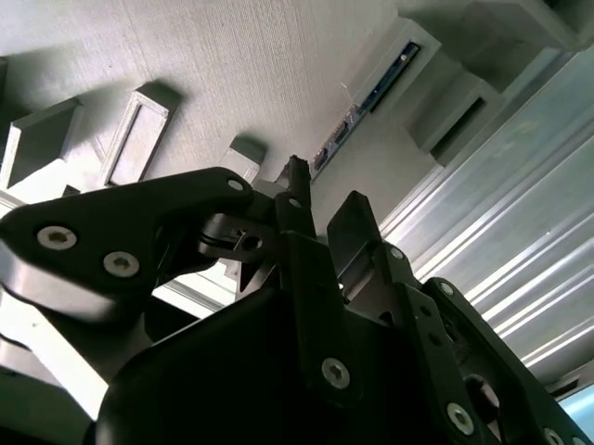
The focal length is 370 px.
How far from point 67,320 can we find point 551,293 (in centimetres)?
26.5

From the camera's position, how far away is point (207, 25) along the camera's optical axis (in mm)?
153

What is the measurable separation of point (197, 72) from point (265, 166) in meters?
0.054

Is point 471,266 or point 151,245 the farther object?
point 471,266

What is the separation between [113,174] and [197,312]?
4.50 inches

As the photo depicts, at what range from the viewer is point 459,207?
0.662 ft

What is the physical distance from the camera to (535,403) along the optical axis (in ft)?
0.283

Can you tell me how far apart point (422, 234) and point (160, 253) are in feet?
0.542

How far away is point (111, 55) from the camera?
0.527 feet

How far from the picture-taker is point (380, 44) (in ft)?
0.489

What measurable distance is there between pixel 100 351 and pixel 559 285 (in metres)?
0.259

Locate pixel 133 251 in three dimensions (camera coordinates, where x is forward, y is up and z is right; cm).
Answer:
(7.5, -0.7, -3.3)

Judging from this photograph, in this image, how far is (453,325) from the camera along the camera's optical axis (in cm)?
11.0

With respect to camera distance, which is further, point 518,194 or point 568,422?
point 518,194

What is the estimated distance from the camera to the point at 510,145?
183 millimetres

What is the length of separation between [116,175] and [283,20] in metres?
0.109

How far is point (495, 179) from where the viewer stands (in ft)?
0.633

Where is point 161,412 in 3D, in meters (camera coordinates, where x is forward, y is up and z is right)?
(0.054, -0.029, -0.020)

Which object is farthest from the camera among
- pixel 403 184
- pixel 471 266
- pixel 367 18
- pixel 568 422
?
pixel 471 266

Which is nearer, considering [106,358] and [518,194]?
[106,358]

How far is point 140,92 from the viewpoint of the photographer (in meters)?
0.159

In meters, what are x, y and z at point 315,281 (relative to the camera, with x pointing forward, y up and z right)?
(0.088, -0.015, 0.005)

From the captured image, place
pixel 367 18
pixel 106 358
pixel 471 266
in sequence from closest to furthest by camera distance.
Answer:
pixel 106 358 → pixel 367 18 → pixel 471 266
